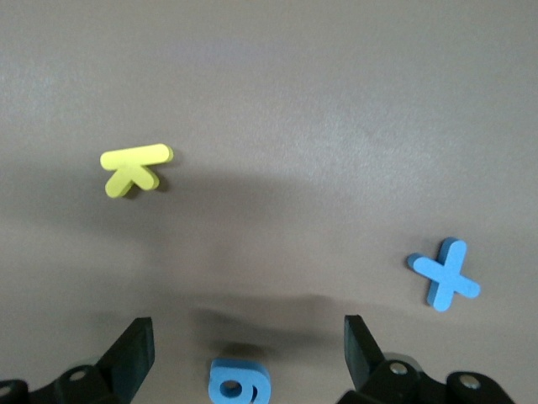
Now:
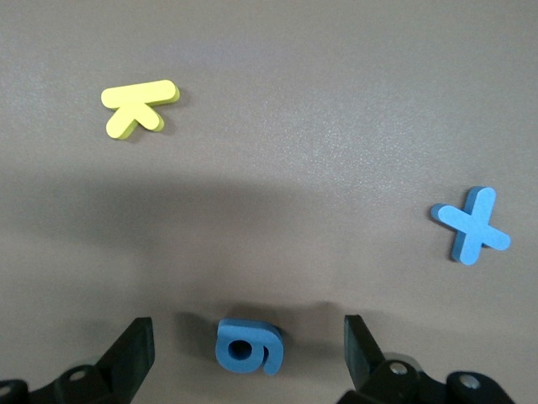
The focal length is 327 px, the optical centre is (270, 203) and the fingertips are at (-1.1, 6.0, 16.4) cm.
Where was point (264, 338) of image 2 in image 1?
[253, 378]
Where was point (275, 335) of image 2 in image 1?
[264, 375]
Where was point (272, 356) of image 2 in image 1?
[261, 394]
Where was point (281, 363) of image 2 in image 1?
[269, 399]
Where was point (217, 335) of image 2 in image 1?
[209, 374]
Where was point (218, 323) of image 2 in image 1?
[211, 363]
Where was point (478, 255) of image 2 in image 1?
[451, 301]
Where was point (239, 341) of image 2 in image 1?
[230, 381]
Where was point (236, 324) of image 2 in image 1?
[228, 365]
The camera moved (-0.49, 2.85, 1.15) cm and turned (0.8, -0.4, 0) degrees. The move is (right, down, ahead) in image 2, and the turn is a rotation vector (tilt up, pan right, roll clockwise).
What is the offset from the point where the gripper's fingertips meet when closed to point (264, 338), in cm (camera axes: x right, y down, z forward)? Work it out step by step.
Same point in image 1: (253, 378)
Lens distortion: small
Corrected for the turn = (253, 378) rotated by (-0.8, 0.4, 0) degrees = (255, 384)
Shift in y = 384 - 338 = 46 px
Pixels from centre = 384 - 203 = 181 px
Depth = (focal length * move down - pixels from centre * move ahead) / shift = (327 * 2.85 - 181 * 1.15) / 46 = (931.95 - 208.15) / 46 = 723.8 / 46 = 15.7 cm
Right of the camera = (x - centre x) * depth / focal length = (264 - 270) * 15.7 / 327 = -0.3 cm
Down from the camera = (y - centre y) * depth / focal length = (338 - 203) * 15.7 / 327 = 6.5 cm
From the fingertips = (right, down, depth) - fingertips = (-0.3, 6.5, 15.7) - (-1.1, 6.0, 16.4) = (0.8, 0.5, -0.7) cm
Between the fingers? yes
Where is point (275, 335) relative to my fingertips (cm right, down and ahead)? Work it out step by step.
Same point in image 1: (264, 375)
Lens distortion: small
Corrected for the turn = (264, 375) rotated by (-0.8, 0.4, 0) degrees = (266, 381)
Shift in y = 381 - 335 = 46 px
Pixels from centre = 381 - 203 = 178 px
Depth = (focal length * move down - pixels from centre * move ahead) / shift = (327 * 2.85 - 178 * 1.15) / 46 = (931.95 - 204.7) / 46 = 727.25 / 46 = 15.8 cm
Right of the camera = (x - centre x) * depth / focal length = (275 - 270) * 15.8 / 327 = 0.2 cm
Down from the camera = (y - centre y) * depth / focal length = (335 - 203) * 15.8 / 327 = 6.4 cm
From the fingertips = (right, down, depth) - fingertips = (0.2, 6.4, 15.8) - (-1.1, 6.0, 16.4) = (1.3, 0.4, -0.6) cm
Between the fingers? yes
